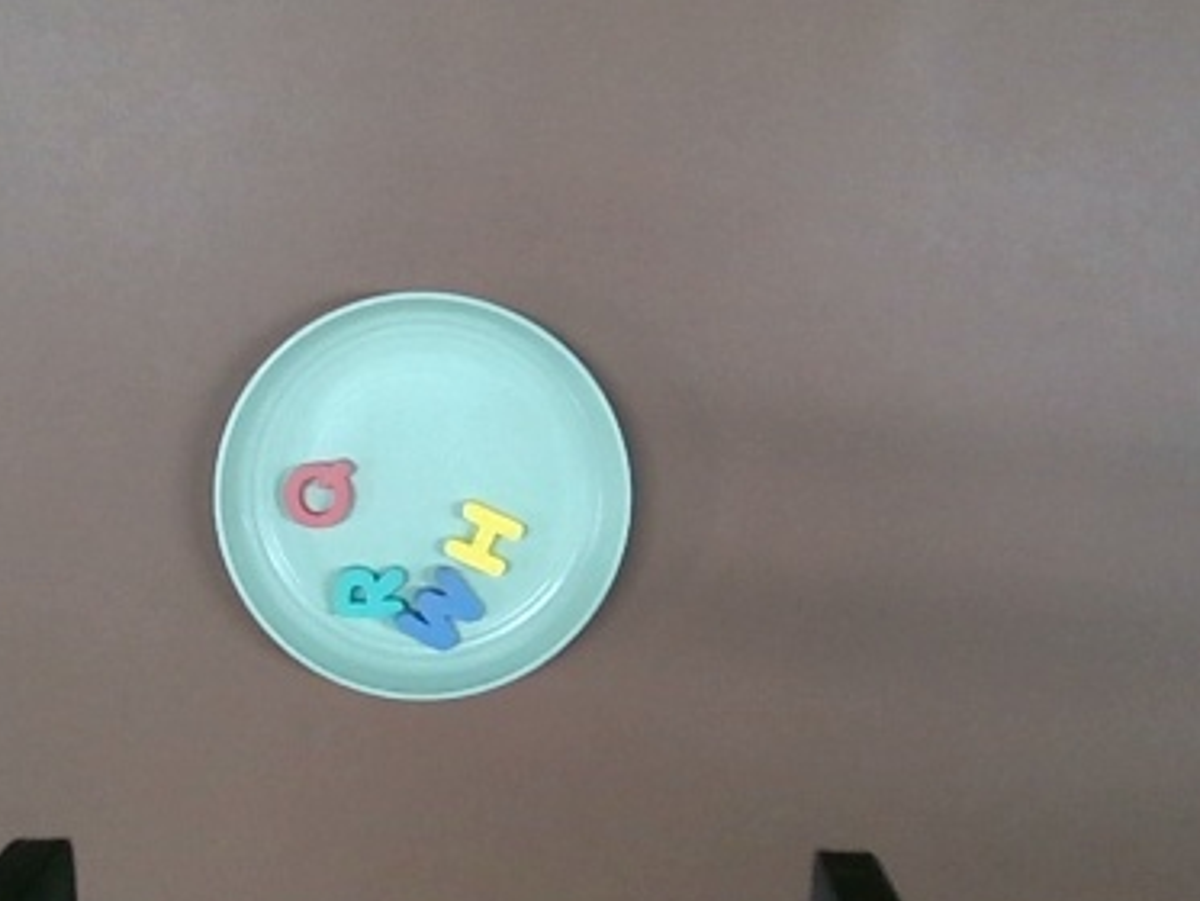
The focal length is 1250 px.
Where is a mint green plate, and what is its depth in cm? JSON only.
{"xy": [455, 403], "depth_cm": 61.5}
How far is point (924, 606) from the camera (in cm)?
65.6
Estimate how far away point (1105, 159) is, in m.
0.627
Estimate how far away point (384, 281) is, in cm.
60.7
